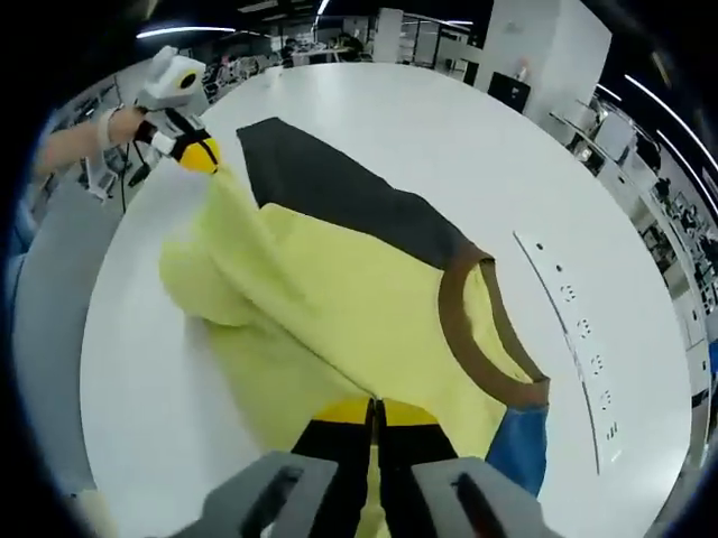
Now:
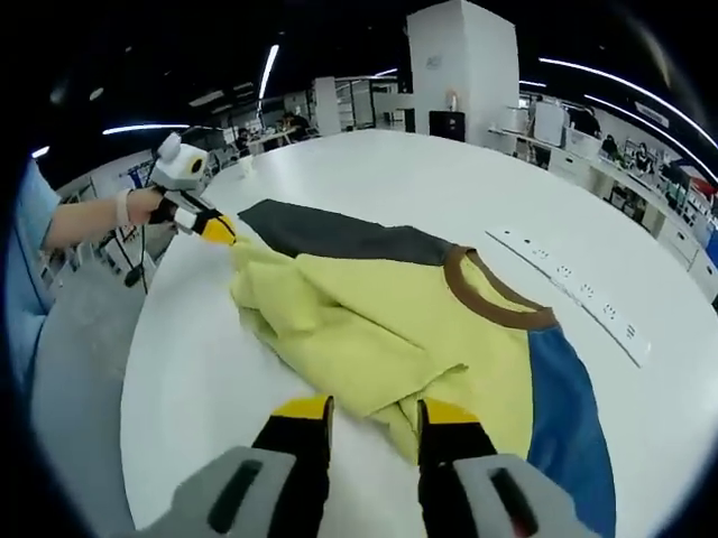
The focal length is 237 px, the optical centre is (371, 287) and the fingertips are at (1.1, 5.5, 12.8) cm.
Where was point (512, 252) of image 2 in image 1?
[536, 276]
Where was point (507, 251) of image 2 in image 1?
[531, 272]
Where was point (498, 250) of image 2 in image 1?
[521, 269]
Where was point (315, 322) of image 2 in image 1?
[243, 318]
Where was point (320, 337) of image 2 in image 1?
[244, 342]
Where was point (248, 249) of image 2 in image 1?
[222, 184]
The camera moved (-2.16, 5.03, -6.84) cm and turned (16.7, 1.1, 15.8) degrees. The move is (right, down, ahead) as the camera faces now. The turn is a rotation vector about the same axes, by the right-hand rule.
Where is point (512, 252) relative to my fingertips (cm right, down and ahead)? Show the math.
Same point in image 1: (536, 276)
Lens distortion: noticeable, but triangulation still works here
With the camera's turn undone = (536, 276) rotated by (-16.7, -1.1, -15.8) degrees = (530, 301)
Disparity in y = 301 − 252 = 49 px
Pixels from centre = 301 − 287 = 14 px
Depth = (focal length × move down − pixels from centre × move ahead) ÷ disparity = (237 × 5.03 − 14 × (-6.84)) ÷ 49 = (1192.11 − (-95.76)) ÷ 49 = 1287.87 ÷ 49 = 26.3 cm
Right of the camera ≈ 17.9 cm
Down from the camera ≈ -4.5 cm
From the fingertips = (right, down, depth) − fingertips = (17.9, -4.5, 26.3) − (1.1, 5.5, 12.8) = (16.8, -10.0, 13.5) cm
Would closing now pinch that exact spot? no
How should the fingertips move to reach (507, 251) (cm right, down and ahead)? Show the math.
Same point in image 1: (531, 272)
Lens distortion: noticeable, but triangulation still works here
With the camera's turn undone = (531, 272) rotated by (-16.7, -1.1, -15.8) degrees = (524, 298)
Disparity in y = 298 − 251 = 47 px
Pixels from centre = 298 − 287 = 11 px
Depth = (focal length × move down − pixels from centre × move ahead) ÷ disparity = (237 × 5.03 − 11 × (-6.84)) ÷ 47 = (1192.11 − (-75.24)) ÷ 47 = 1267.35 ÷ 47 = 27.0 cm
Right of the camera ≈ 17.7 cm
Down from the camera ≈ -4.7 cm
From the fingertips = (right, down, depth) − fingertips = (17.7, -4.7, 27.0) − (1.1, 5.5, 12.8) = (16.6, -10.2, 14.2) cm
Would closing now pinch that exact spot? no
